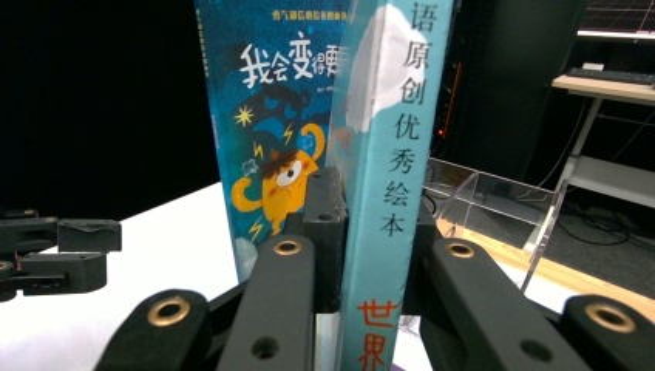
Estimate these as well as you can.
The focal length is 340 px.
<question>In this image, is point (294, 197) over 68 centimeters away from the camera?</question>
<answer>No.</answer>
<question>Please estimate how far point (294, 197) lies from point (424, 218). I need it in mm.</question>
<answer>About 284 millimeters.</answer>
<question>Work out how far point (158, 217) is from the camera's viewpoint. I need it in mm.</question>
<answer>About 491 millimeters.</answer>
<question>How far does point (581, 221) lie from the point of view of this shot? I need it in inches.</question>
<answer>About 68.5 inches.</answer>
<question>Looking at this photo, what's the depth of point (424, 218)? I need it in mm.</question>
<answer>About 83 millimeters.</answer>
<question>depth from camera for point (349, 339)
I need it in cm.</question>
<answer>About 7.4 centimeters.</answer>
